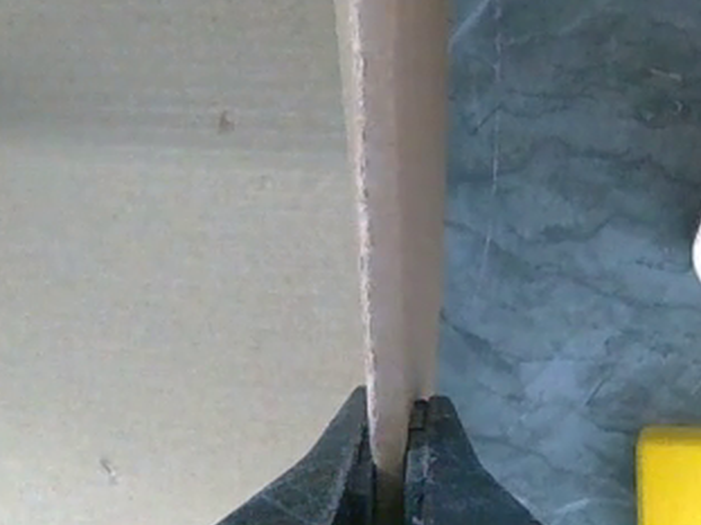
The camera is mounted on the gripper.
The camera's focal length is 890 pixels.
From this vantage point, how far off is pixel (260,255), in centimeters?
approx. 17.7 cm
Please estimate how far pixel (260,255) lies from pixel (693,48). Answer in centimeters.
approx. 9.9 cm
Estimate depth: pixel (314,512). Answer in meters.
approx. 0.092 m
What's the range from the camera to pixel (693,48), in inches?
approx. 7.1 in
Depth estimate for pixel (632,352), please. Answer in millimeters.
approx. 187 mm
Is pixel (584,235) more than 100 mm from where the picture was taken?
yes
